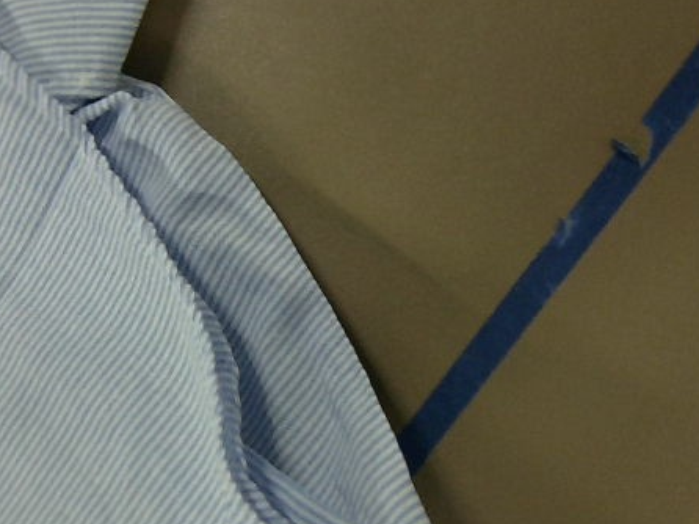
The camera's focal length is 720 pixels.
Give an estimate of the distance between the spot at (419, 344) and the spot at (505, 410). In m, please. That's roughly 0.030 m.
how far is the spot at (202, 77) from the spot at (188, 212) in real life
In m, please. They're about 0.042 m apart.
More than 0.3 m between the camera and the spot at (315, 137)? nope
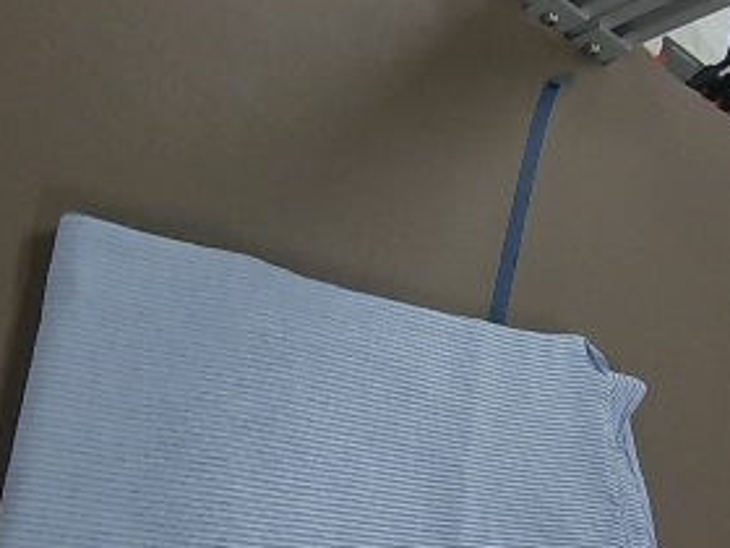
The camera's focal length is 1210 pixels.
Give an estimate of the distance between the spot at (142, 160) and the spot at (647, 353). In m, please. That's roughly 0.301 m.
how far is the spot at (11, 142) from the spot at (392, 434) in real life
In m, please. They're about 0.203 m apart.
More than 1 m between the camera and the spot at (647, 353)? nope
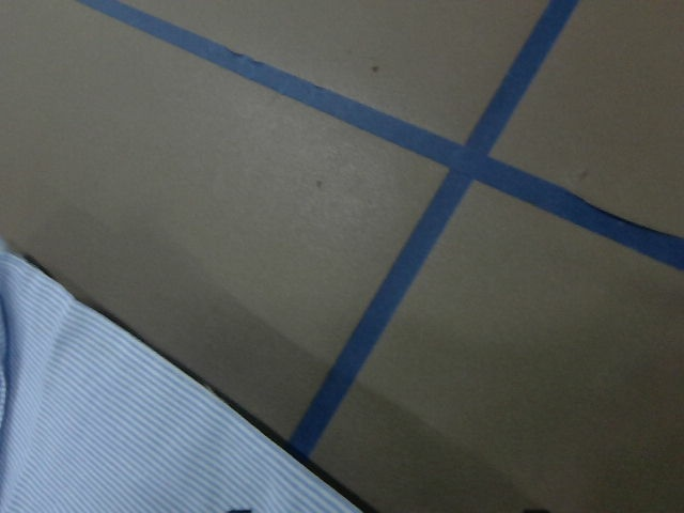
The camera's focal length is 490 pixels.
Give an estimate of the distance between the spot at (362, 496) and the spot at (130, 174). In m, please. That's roughly 0.186 m.
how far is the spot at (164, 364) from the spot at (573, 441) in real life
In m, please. They're about 0.158 m apart.
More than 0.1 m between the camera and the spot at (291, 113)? yep
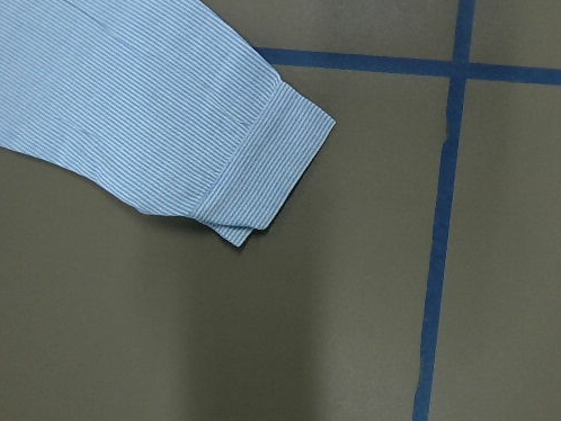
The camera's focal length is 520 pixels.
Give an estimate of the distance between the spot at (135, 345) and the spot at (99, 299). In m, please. That's roughly 0.039 m.
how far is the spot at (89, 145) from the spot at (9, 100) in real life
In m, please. They're about 0.066 m apart.
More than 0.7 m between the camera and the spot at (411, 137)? nope
